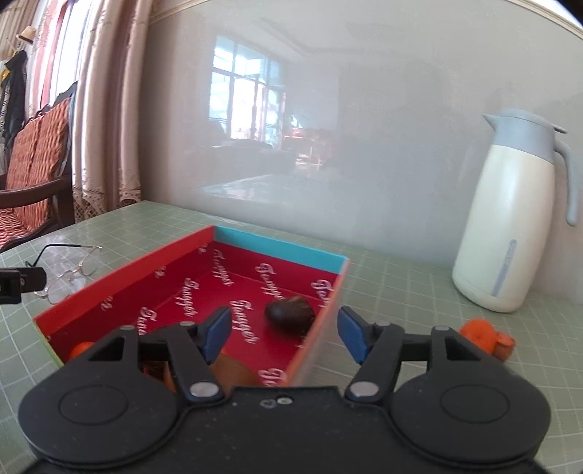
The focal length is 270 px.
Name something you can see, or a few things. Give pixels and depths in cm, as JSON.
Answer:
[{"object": "red box", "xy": [120, 283], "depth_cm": 19.8}, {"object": "dark round fruit", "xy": [290, 314], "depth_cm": 22.3}, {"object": "orange fruit", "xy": [477, 334], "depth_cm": 18.8}]

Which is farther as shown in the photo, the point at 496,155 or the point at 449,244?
the point at 449,244

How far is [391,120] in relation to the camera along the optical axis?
1.229 feet

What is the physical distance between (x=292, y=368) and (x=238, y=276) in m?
0.195

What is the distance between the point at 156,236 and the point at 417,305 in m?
0.388

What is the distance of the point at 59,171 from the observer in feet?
1.905

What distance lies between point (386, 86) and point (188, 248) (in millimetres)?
377

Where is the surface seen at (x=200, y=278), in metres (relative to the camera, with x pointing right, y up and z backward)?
(-0.097, -0.035, -0.300)

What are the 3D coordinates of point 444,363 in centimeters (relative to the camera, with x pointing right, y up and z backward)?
(4.5, -3.2, -6.3)

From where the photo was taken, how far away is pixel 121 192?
58.9 cm

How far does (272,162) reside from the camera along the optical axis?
489 mm

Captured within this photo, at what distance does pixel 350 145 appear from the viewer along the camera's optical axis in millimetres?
418

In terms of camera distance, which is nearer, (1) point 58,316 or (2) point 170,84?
(1) point 58,316

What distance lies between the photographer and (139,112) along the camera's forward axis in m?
0.594

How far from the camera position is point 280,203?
0.508 metres

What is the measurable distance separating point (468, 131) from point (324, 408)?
44.2cm

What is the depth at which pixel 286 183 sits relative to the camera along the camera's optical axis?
1.607 feet

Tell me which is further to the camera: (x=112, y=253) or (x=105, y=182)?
(x=105, y=182)
